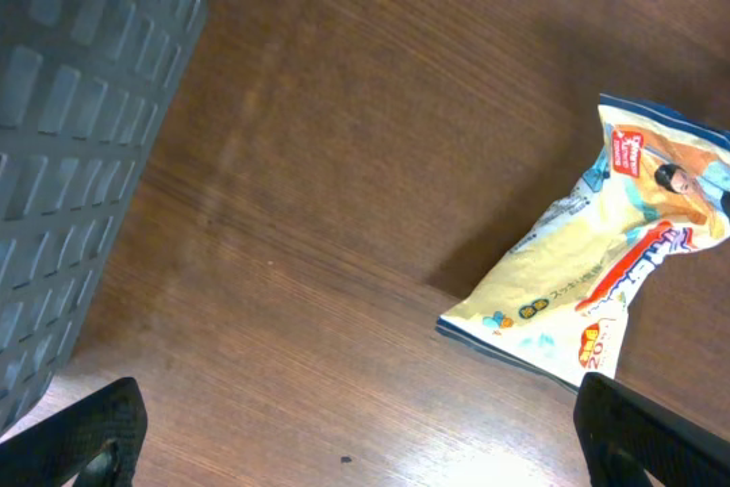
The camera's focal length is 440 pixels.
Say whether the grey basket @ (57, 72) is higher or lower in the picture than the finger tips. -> higher
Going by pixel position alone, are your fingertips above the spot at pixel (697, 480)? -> yes
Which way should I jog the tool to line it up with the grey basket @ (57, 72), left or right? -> left
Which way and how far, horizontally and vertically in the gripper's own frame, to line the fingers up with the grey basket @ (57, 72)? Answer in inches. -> left: 4.3 in, up: 2.3 in
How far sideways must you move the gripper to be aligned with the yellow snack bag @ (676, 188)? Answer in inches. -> right: 6.7 in
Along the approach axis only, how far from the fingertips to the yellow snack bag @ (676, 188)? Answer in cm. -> about 15.3 cm
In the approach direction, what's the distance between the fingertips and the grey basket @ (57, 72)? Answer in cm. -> about 9.9 cm
